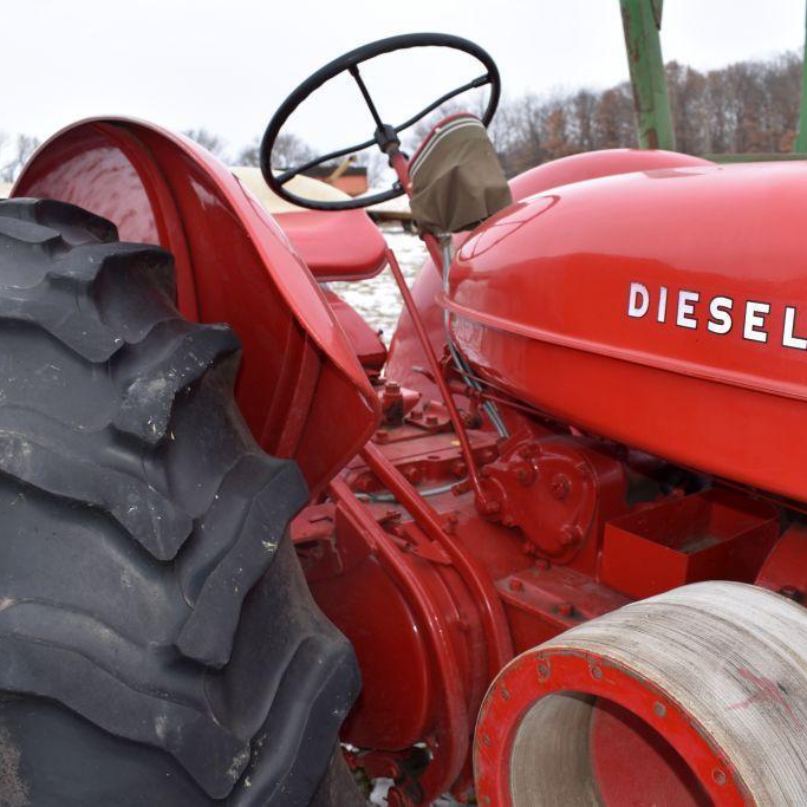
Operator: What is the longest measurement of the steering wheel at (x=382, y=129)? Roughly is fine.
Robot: 0.4m.
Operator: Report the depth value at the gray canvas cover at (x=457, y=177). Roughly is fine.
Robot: 2.5m.
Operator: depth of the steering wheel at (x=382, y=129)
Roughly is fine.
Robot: 2.6m.
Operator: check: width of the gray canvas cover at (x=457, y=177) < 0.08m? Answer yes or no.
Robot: No.
